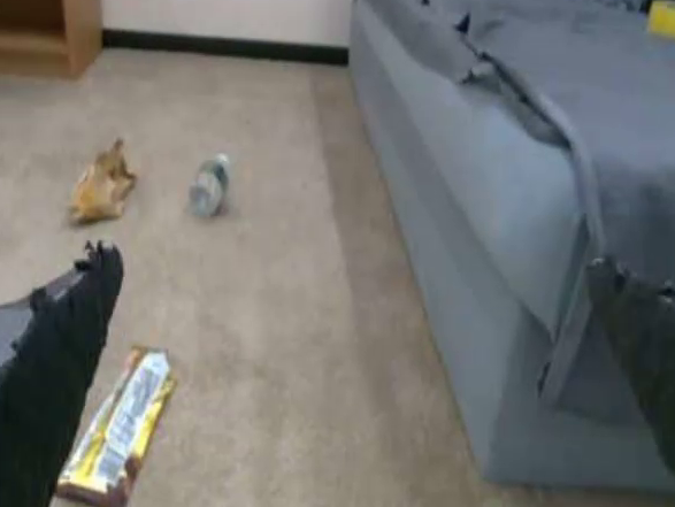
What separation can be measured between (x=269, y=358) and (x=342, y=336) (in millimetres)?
116

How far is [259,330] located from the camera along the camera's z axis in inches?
31.54

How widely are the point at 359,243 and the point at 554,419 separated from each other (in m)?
0.488

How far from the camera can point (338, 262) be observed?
96.8 cm

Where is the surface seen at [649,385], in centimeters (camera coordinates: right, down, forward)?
(5.8, 1.9, 10.7)

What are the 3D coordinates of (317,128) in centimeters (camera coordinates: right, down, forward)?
(-5.2, -24.2, 145.1)

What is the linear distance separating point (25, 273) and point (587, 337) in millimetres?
774

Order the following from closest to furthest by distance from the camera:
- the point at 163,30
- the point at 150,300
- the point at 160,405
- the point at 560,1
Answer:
the point at 160,405 → the point at 150,300 → the point at 560,1 → the point at 163,30

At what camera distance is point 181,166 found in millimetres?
1182

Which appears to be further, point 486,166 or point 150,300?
point 150,300

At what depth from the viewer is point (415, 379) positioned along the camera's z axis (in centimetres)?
76.2

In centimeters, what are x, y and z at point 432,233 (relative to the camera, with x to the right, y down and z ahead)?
(13.8, -2.1, 82.7)

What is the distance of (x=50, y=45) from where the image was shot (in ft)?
4.976

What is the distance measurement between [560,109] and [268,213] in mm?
645

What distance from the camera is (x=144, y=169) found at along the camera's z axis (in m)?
1.151

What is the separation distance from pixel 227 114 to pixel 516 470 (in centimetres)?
105.7

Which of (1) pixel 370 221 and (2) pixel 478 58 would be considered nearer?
(2) pixel 478 58

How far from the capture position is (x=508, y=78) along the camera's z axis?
60.9 centimetres

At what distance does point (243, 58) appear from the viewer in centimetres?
188.9

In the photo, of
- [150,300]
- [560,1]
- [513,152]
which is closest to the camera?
[513,152]

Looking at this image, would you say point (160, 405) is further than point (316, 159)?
No

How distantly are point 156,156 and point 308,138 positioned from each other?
0.374 meters

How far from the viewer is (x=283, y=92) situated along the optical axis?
5.358 ft
